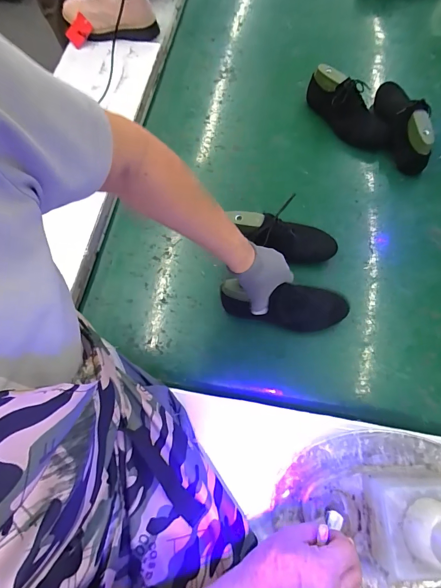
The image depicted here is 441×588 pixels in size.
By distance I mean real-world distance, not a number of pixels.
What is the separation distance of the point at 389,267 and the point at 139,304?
529 millimetres

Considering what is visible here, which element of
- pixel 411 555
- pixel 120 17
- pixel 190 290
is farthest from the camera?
pixel 120 17

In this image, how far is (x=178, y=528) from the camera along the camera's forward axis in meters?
0.43

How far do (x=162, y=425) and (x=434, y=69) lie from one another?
1110 millimetres

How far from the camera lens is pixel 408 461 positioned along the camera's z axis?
527mm

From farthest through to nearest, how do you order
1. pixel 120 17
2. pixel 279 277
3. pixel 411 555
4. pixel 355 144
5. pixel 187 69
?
pixel 187 69 > pixel 120 17 > pixel 355 144 > pixel 279 277 > pixel 411 555

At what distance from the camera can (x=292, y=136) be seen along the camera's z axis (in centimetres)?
82.4

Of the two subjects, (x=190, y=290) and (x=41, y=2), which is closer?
(x=190, y=290)

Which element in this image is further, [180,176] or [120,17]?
[120,17]

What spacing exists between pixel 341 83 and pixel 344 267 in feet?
1.42

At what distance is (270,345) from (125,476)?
345 millimetres

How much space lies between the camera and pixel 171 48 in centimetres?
95.2

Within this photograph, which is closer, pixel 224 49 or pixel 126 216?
pixel 126 216

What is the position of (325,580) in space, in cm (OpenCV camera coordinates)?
(10.8, 29.3, 35.4)

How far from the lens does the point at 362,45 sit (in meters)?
0.90

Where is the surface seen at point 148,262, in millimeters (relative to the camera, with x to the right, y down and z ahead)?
(-155, -70, 736)

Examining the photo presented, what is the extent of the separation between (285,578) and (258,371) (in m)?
0.33

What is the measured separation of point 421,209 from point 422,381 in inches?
14.86

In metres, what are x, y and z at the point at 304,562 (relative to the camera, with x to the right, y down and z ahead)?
(0.089, 0.283, 0.365)

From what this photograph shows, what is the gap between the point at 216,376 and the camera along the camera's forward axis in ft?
2.17

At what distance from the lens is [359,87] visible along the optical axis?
29.36 inches

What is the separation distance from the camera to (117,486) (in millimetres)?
401

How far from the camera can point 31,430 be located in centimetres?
20.2
